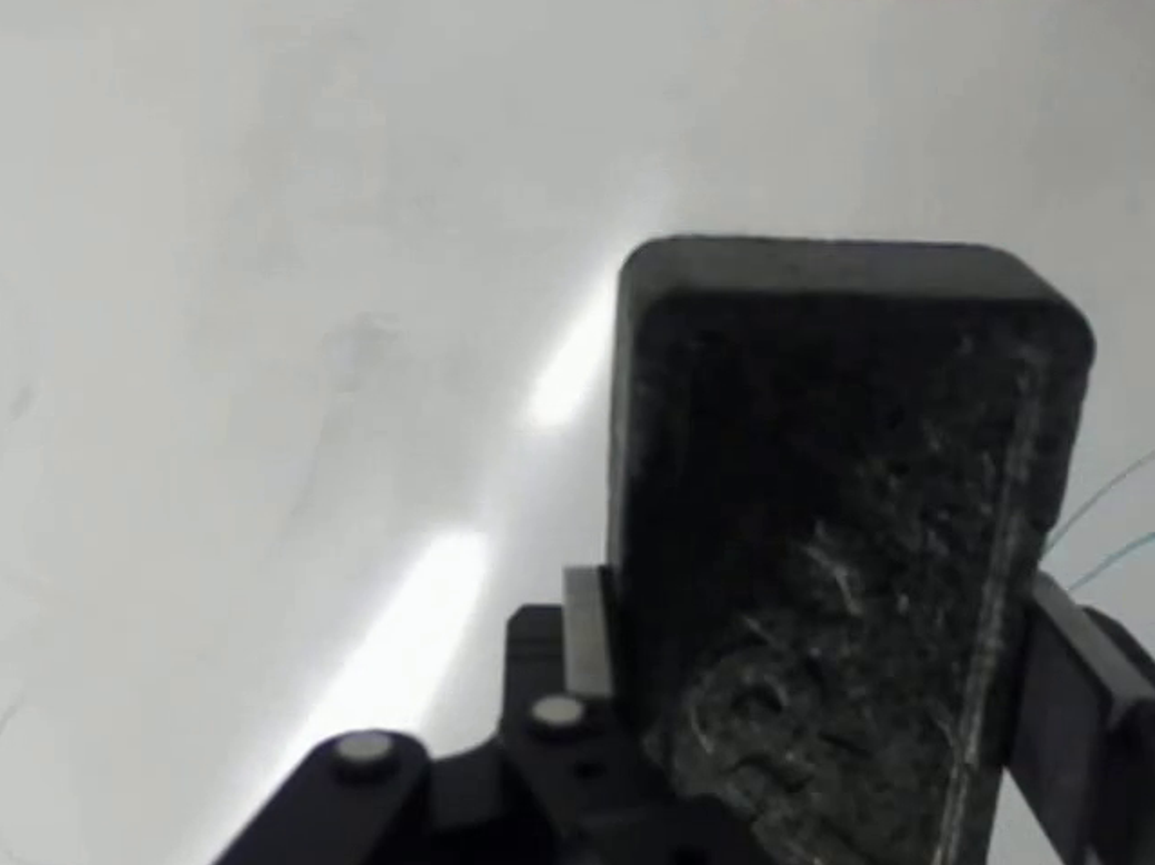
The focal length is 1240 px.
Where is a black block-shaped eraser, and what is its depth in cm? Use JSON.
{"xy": [848, 437], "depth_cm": 13.8}
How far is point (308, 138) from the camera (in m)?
0.319
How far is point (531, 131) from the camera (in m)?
0.306
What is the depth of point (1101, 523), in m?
0.317
